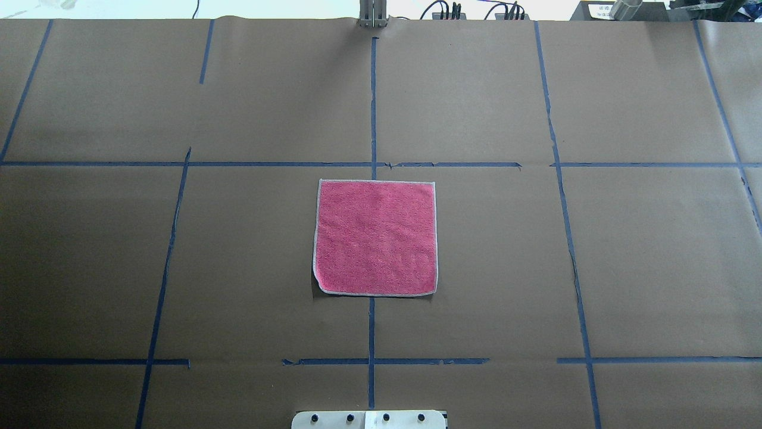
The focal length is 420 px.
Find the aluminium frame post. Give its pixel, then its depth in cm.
(372, 12), 99.0 cm
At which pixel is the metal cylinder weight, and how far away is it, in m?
(622, 10), 1.078 m
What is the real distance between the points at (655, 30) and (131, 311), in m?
1.336
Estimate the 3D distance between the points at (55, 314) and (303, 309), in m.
0.461
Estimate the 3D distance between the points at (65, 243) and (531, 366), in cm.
92.8
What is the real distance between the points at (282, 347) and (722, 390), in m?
0.797
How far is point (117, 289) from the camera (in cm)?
79.6
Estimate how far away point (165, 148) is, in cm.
90.3
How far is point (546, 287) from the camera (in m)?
0.806
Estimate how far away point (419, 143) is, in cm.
91.9
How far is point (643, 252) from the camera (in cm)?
83.0
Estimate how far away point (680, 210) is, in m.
0.858
